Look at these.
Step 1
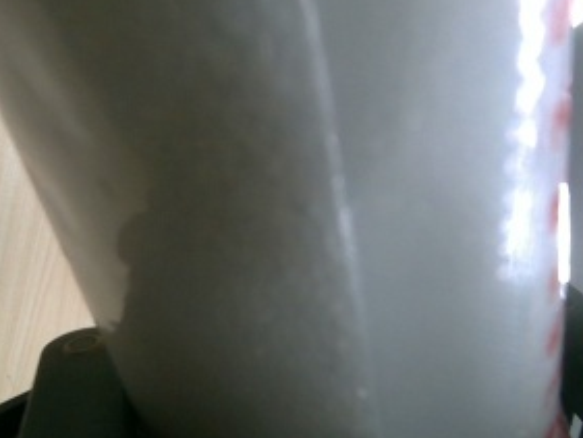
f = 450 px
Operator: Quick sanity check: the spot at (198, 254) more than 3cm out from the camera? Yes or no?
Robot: Yes
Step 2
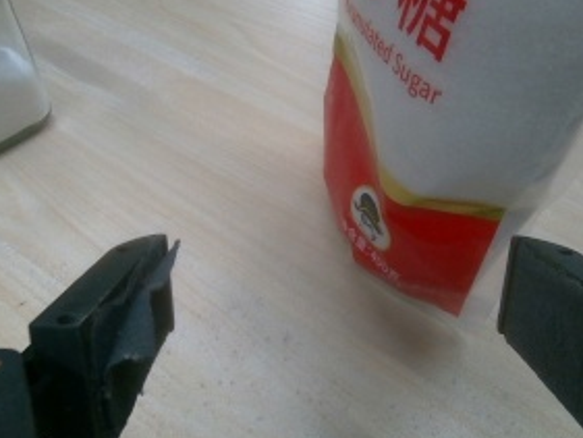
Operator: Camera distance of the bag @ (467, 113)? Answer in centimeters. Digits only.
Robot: 10.0
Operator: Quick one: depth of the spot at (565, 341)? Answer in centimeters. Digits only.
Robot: 7.7
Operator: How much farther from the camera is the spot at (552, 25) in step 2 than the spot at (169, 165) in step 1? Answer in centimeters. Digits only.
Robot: 3.3
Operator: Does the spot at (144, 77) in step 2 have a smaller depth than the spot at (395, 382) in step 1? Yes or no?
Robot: No
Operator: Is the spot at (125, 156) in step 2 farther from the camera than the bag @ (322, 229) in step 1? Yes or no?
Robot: Yes
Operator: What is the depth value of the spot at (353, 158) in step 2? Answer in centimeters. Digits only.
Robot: 14.7
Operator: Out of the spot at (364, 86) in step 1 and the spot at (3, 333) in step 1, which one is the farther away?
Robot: spot at (3, 333) in step 1
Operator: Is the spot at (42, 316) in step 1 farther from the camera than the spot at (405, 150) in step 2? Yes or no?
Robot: Yes
